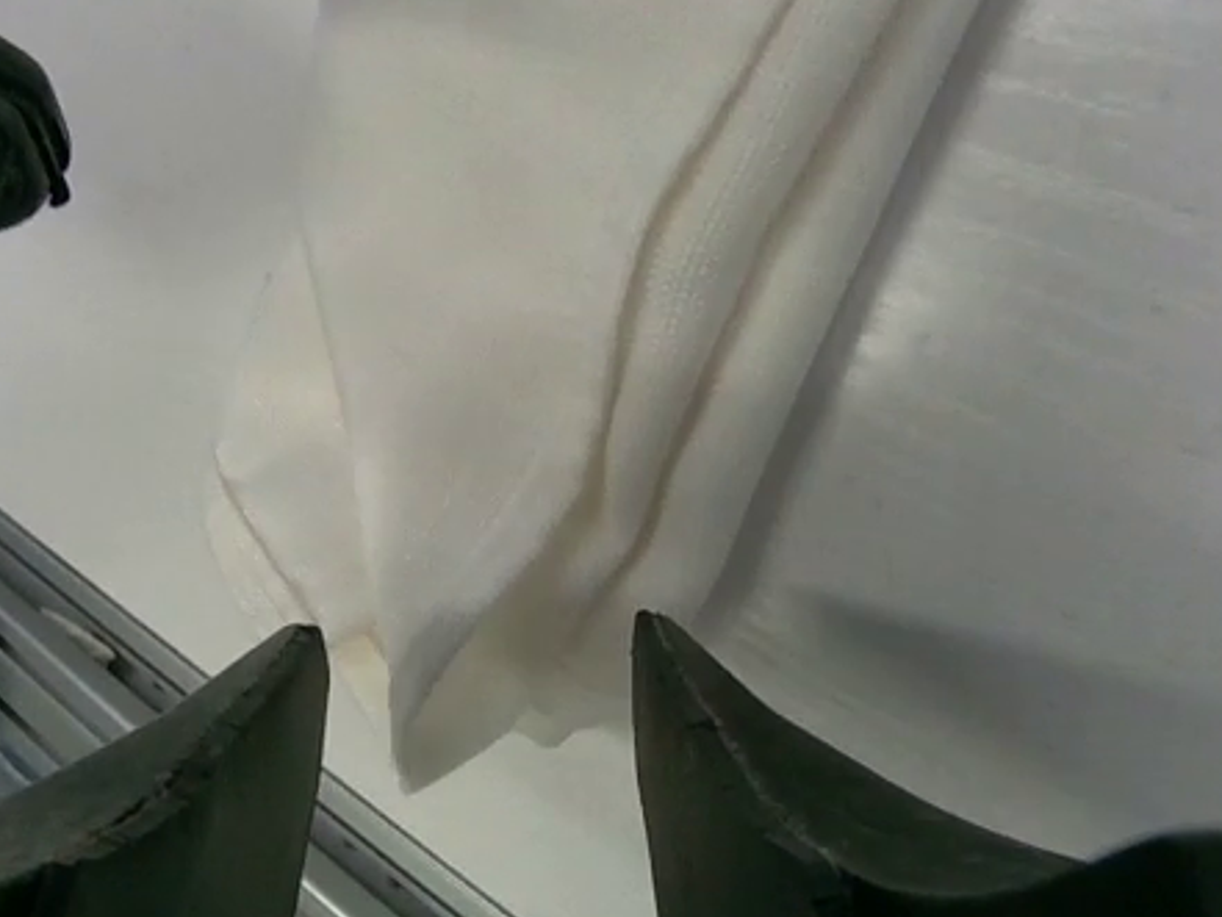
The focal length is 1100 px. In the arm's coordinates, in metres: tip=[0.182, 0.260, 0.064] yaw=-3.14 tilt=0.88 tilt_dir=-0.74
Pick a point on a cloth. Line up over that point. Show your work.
Cloth: pixel (635, 62)
Spot straight below the gripper: (605, 579)
Error right in the picture ≈ 0.004 m
Error up in the picture ≈ 0.074 m
Picture right, in the arm's axes = (cos(yaw), sin(yaw)) = (cos(-3.14), sin(-3.14)) = (-1.000, -0.002)
Picture up, in the arm's axes = (-sin(yaw), cos(yaw)) = (0.002, -1.000)
Move = error right × picture right + error up × picture up = 0.004 × (-1.000, -0.002) + 0.074 × (0.002, -1.000) = (-0.004, -0.074) m
Target = tip + move = (0.182, 0.260) + (-0.004, -0.074) = (0.178, 0.186) m
Length of the move = √((-0.004)² + (-0.074)²) = 0.074 m
Lined up to begin with (within 0.02 m)? 0.074 ≥ 0.02, so no
